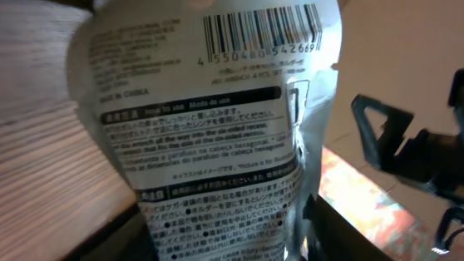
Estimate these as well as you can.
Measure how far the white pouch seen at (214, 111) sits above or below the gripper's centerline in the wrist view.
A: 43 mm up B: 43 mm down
A
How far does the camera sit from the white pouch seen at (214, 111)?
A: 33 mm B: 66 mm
B
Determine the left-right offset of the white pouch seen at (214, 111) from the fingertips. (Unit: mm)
5 mm to the left
